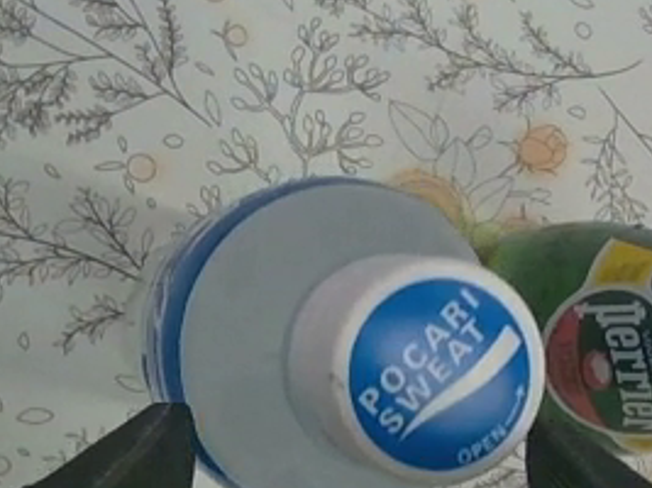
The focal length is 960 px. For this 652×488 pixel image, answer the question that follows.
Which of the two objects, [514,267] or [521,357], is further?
[514,267]

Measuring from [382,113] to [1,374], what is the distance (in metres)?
0.153

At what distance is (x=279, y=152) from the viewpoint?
0.328 meters

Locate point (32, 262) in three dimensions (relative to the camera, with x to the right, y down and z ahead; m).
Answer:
(-0.092, 0.006, 0.307)

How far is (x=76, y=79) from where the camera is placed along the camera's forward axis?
12.35 inches

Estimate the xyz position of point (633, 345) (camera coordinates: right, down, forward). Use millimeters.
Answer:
(70, 23, 215)

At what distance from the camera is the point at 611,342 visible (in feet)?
0.725

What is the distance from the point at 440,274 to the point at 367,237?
0.038 metres

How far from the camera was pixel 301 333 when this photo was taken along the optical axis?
5.07 inches

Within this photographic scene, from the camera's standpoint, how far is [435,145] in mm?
342

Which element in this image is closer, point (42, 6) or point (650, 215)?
point (42, 6)

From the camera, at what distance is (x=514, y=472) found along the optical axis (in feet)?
1.124

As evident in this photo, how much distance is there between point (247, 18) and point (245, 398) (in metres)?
0.204

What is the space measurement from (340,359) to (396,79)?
0.234 m

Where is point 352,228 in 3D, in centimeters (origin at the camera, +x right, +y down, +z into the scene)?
(0.5, -0.2, 15.8)

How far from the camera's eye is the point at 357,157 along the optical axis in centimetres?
33.5

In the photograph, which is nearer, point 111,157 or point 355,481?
point 355,481

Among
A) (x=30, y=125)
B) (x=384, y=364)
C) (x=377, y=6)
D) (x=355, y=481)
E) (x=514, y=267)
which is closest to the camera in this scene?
(x=384, y=364)

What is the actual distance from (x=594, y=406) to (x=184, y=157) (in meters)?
0.159

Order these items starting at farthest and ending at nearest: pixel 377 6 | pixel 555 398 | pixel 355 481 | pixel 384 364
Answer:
pixel 377 6
pixel 555 398
pixel 355 481
pixel 384 364

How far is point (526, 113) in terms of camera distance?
0.351 metres

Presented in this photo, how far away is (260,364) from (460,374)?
1.56 inches

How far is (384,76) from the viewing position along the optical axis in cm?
33.8
